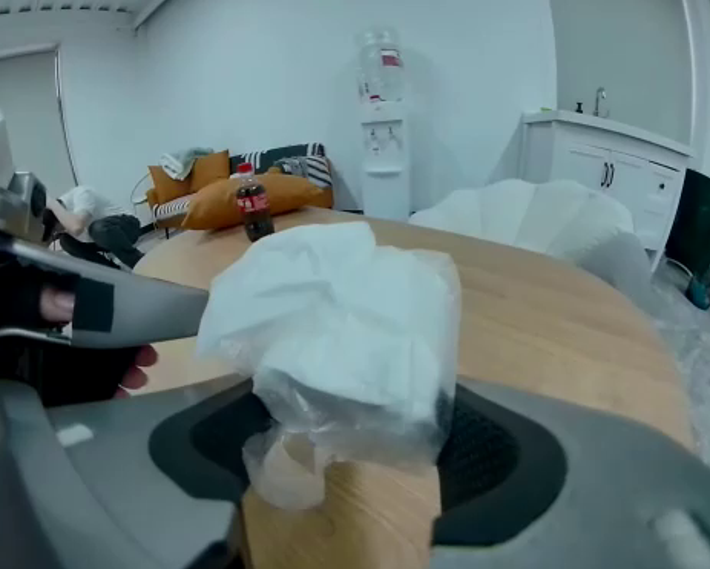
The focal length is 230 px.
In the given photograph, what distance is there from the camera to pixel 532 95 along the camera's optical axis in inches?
37.09

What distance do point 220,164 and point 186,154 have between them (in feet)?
1.278

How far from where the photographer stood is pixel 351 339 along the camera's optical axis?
0.242ft

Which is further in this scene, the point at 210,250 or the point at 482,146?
the point at 482,146

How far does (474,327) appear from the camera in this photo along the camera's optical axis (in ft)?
0.720

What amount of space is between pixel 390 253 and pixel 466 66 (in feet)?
5.623

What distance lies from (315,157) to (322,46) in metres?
0.833

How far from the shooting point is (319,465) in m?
0.133

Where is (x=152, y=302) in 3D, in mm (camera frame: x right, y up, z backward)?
(-85, -10, -79)

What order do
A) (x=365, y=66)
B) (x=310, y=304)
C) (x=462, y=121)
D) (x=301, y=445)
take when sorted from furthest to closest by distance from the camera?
(x=462, y=121)
(x=365, y=66)
(x=301, y=445)
(x=310, y=304)

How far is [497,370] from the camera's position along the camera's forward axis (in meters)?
0.176

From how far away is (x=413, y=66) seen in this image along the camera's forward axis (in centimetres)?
107.7

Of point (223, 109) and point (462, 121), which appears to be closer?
point (462, 121)

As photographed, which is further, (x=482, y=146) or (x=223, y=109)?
(x=223, y=109)

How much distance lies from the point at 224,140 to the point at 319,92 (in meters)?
1.063

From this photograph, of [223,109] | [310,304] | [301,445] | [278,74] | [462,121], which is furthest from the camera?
[223,109]

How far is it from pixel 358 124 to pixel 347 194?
608 millimetres

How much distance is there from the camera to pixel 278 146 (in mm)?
1642

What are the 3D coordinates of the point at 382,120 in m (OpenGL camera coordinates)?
(0.158, 0.902, -1.091)

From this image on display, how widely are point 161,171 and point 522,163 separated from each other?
2.888 metres

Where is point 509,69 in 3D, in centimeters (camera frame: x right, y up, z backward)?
(95.9, 126.9, -90.4)

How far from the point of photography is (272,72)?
1307 mm

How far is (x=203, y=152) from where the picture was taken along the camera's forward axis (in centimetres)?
176.3
